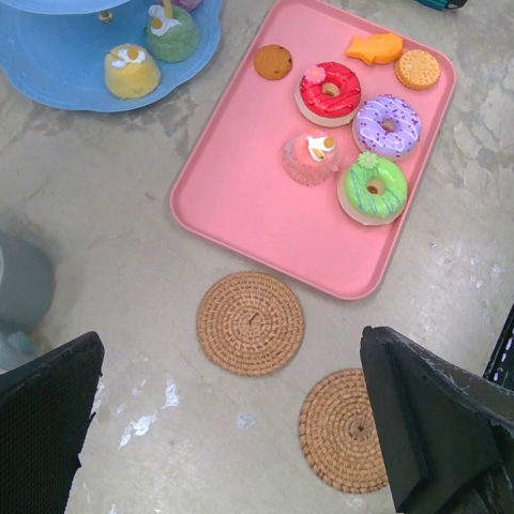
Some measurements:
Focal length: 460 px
Prompt: Sliding the purple doughnut at (387, 109) straight sideways out of the frame, which way is the longer trip, left or right?
Response: left

Prompt: Suppose the picture is rotated 360 degrees. Which side of the gripper would the purple doughnut at (387, 109) then be on, right or left?
Response: right

Prompt: Swinging the camera to the left, is the green doughnut at (374, 182) lost from view later or earlier than the middle of the current shot?
Response: earlier

